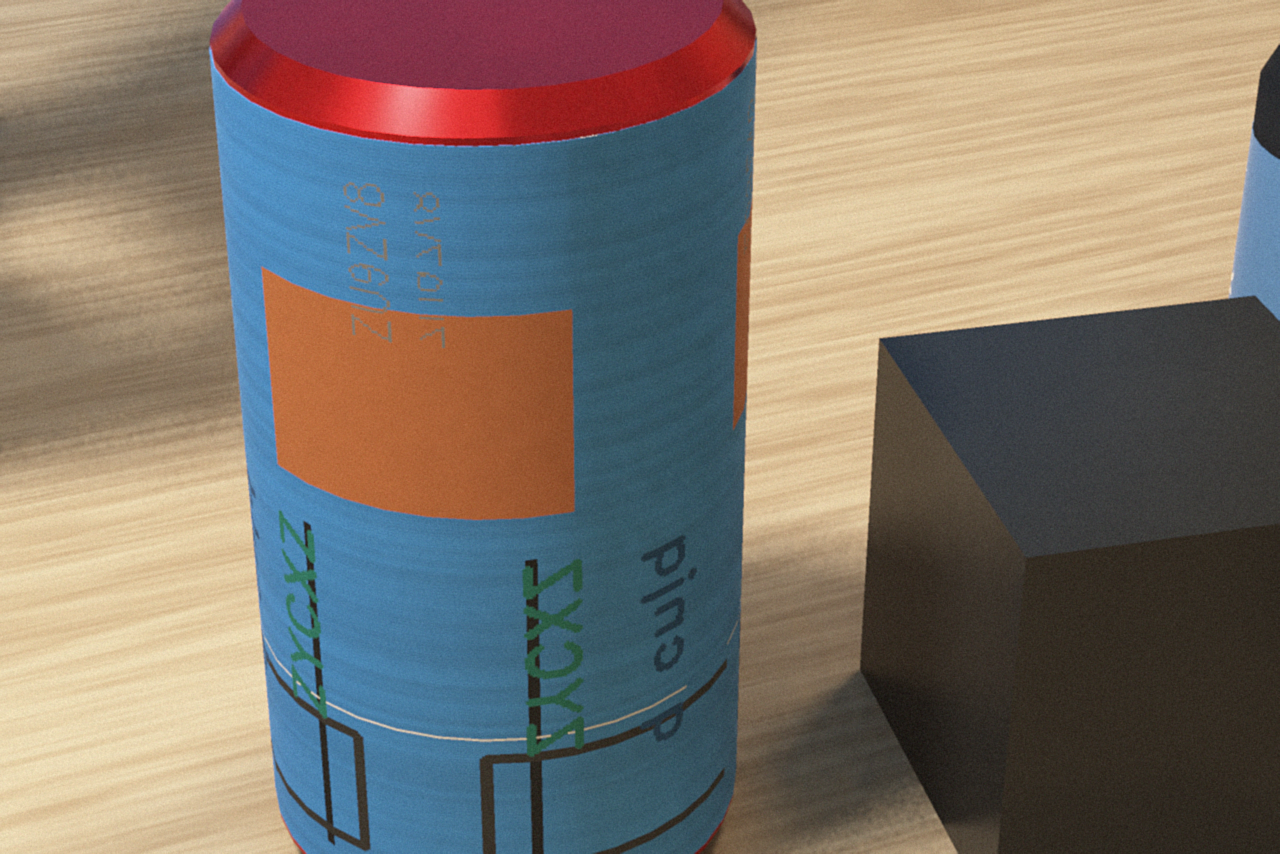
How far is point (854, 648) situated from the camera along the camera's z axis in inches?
15.63

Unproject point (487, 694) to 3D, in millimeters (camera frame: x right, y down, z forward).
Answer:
(-19, 34, 316)

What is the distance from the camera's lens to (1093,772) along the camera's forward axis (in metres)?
0.334

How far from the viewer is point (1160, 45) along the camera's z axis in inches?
24.17

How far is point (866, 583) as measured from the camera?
1.257 ft

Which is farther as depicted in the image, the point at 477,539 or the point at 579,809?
the point at 579,809

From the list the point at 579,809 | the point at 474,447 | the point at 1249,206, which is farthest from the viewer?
the point at 1249,206

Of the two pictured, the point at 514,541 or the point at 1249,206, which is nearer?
the point at 514,541

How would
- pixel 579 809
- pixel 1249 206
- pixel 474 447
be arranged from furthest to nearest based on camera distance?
1. pixel 1249 206
2. pixel 579 809
3. pixel 474 447

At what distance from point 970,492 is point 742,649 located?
7.6 centimetres

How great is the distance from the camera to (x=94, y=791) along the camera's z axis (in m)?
0.366

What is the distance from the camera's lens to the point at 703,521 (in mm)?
320

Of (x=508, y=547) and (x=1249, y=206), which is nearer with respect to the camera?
(x=508, y=547)

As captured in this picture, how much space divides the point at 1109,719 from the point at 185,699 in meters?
0.142

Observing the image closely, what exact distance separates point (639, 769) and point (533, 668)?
2.5cm

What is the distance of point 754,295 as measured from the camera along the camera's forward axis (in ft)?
1.641

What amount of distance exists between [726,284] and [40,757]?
136mm

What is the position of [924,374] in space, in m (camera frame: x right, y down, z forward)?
(0.040, -0.007, 0.353)

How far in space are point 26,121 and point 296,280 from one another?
299mm

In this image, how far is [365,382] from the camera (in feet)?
0.973

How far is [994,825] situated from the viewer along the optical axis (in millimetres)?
337

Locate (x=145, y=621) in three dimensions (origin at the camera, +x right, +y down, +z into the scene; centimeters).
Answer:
(-7.9, 3.1, 40.3)
